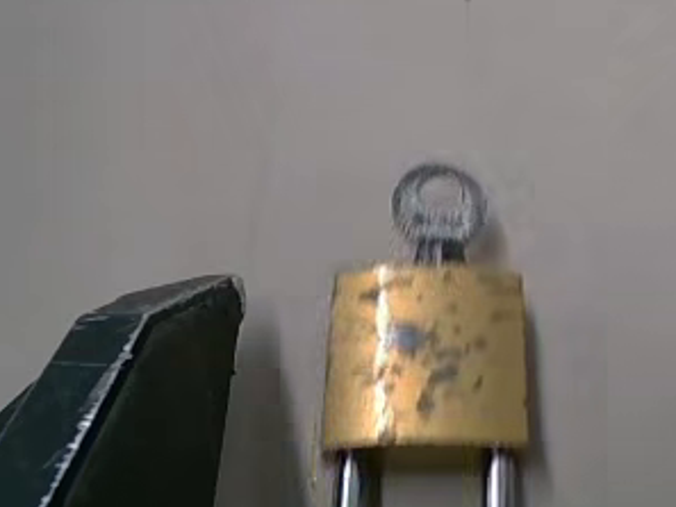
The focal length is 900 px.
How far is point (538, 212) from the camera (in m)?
0.115
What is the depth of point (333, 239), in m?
0.112
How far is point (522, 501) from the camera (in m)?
0.096
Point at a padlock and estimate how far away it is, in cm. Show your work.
Location: (429, 337)
Opposite edges: (326, 382), (525, 396)
Apparent size = sqrt((525 - 326)^2 + (396 - 382)^2) = 199 px
Physical size: about 2.2 cm
Depth = focal length * physical size / apparent size = 900 * 2.2 / 199 = 9.9 cm
